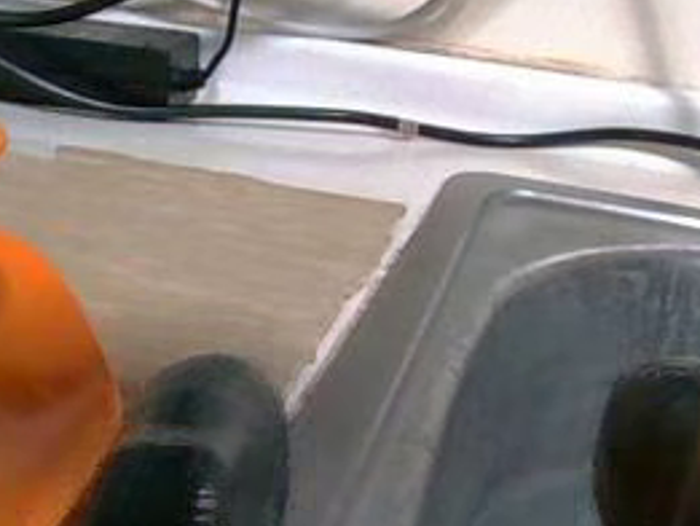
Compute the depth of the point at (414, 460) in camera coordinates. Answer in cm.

25.6

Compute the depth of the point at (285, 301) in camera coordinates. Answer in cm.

32.7

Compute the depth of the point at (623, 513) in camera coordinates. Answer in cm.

8.1

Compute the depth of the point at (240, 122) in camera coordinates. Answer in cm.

52.0

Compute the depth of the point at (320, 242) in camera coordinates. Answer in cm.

38.0

